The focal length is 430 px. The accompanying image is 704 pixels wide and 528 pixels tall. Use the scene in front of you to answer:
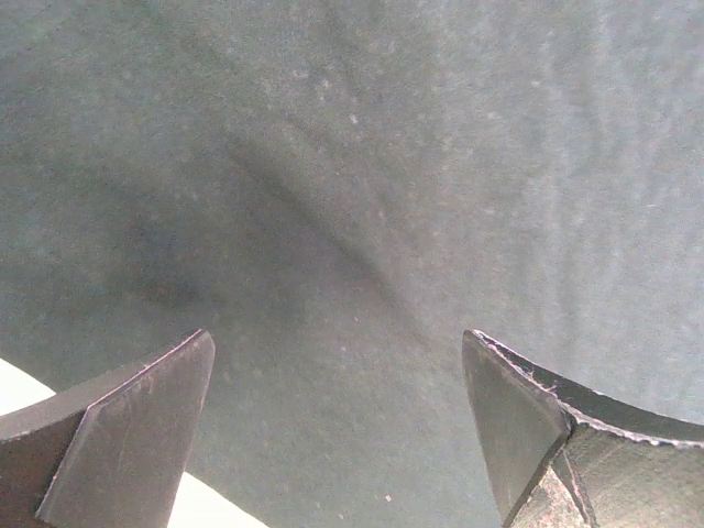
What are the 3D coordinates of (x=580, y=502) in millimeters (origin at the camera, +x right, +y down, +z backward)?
(37, 40, -72)

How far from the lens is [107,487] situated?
84 mm

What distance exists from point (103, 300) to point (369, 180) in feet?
0.367

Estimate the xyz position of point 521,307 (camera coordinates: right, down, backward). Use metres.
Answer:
(0.087, 0.021, -0.229)

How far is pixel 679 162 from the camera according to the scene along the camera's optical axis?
0.235 meters

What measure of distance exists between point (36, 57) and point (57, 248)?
0.198ft

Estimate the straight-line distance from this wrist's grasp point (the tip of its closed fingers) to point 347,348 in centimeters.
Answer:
5.3

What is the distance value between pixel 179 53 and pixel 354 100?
0.208 feet

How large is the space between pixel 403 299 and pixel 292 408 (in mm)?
73

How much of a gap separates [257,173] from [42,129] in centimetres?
6.9

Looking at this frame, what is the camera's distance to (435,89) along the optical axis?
176mm

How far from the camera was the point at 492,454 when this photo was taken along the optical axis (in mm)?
116

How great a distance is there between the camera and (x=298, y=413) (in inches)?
7.95

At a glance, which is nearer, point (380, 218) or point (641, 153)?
point (380, 218)

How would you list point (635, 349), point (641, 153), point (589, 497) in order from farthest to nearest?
point (635, 349) > point (641, 153) > point (589, 497)

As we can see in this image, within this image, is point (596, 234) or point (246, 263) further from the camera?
point (596, 234)

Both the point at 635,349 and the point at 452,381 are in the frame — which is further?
the point at 635,349

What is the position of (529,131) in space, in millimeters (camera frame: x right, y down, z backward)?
(79, -63, -197)

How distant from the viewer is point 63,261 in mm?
149

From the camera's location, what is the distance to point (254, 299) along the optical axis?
177 mm

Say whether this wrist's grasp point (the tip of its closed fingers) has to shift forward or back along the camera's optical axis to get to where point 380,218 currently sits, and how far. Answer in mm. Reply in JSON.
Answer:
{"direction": "forward", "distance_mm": 37}

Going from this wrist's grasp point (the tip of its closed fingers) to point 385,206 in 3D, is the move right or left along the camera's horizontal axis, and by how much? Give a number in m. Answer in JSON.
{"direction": "right", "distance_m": 0.020}

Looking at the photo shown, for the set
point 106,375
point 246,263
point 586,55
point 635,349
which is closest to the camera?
point 106,375

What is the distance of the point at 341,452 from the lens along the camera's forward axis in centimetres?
21.8

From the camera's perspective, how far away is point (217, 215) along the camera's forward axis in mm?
162

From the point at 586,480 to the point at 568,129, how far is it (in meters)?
0.179

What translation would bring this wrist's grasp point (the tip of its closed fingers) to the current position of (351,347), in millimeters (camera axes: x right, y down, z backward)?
(5, 13, -52)
